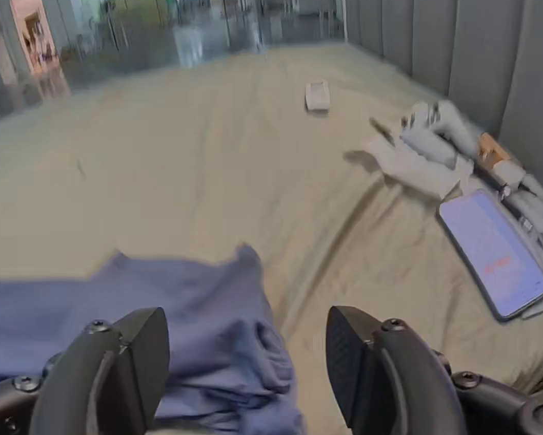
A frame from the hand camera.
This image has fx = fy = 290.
Prompt: Give me the range from the camera to point (397, 60). Use millimetres. Reply in plain English.
Response: It's roughly 668 millimetres from the lens.

Prompt: Depth reading at point (198, 416)? Use millimetres. Reply in plain English.
Response: Somewhere near 179 millimetres.

Prompt: Distance of point (167, 216) from camera < 160 millimetres? Write 1 for yes and 0 for no.
Response: 0

Prompt: Depth estimate for point (425, 213), please. Use millimetres. Reply in plain English.
Response: It's 329 millimetres away.

Prompt: Ranking point (483, 65) and point (386, 43) by distance from the camera, which comes out farther? Reply in plain English.
Response: Point (386, 43) is the more distant one.

Prompt: For this image, determine the depth of point (314, 340). Use millimetres. Reply in plain English.
Response: Estimated at 240 millimetres.

Prompt: How far are point (386, 43) and point (425, 213) from each other? Use millimetres. Reply in plain English.
Response: The distance is about 624 millimetres.

